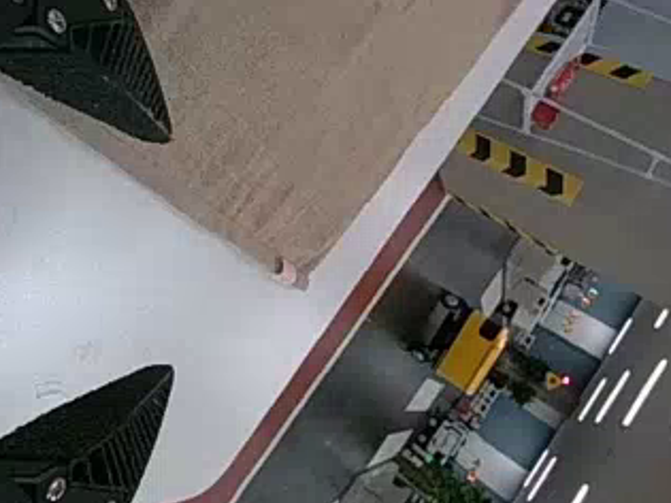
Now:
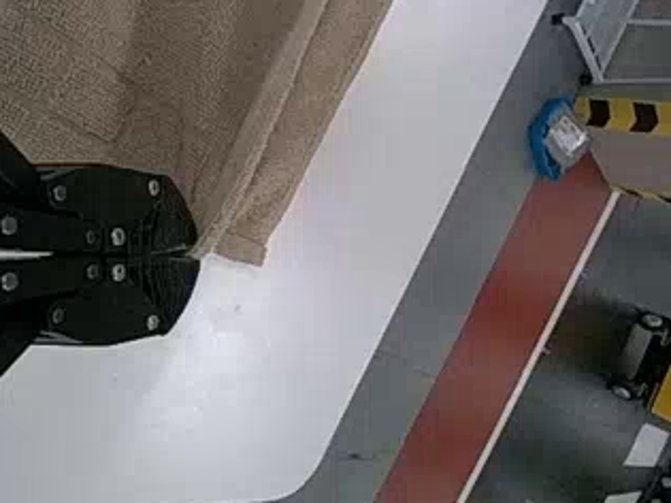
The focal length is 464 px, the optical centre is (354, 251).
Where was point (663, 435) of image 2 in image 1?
[438, 387]
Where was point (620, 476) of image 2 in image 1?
[400, 418]
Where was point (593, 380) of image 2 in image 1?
[399, 344]
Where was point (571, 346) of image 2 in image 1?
[387, 316]
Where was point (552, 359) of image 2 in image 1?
[372, 326]
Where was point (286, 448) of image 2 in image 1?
[213, 459]
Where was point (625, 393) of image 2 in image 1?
[420, 356]
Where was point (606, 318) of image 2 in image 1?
[418, 295]
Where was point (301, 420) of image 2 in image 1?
[227, 439]
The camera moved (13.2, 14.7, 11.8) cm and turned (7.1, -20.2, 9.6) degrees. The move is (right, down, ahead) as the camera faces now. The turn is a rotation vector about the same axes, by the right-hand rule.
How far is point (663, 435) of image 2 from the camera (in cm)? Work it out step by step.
Same point in image 1: (438, 387)
Lens distortion: small
Without the rotation = (438, 387) rotated by (-7.1, 20.2, -9.6) degrees = (669, 444)
Parallax in y = 444 - 435 = 9 px, too small to triangulate
Estimated depth: about 646.0 cm
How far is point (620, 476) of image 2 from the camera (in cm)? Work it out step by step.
Same point in image 1: (400, 418)
Lens distortion: small
Without the rotation = (400, 418) rotated by (-7.1, 20.2, -9.6) degrees = (626, 485)
Parallax in y = 485 - 476 = 9 px, too small to triangulate
Estimated depth: about 544.0 cm
